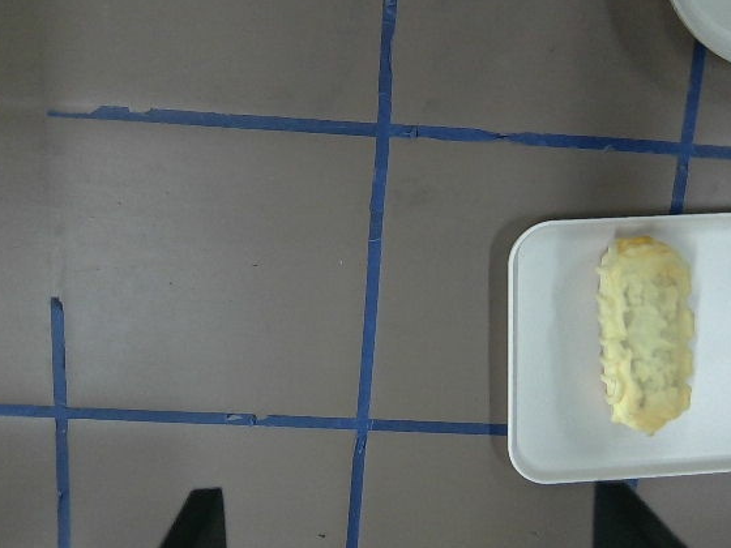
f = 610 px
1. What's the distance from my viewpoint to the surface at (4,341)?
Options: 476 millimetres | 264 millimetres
476 millimetres
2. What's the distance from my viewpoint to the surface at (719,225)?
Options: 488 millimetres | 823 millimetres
488 millimetres
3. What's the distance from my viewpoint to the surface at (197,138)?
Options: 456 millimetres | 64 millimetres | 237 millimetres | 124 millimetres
456 millimetres
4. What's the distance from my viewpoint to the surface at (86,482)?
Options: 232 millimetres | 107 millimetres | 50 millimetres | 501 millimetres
501 millimetres
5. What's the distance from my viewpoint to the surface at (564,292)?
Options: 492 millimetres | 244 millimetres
492 millimetres
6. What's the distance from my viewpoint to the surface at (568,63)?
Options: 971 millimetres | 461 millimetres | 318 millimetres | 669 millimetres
461 millimetres
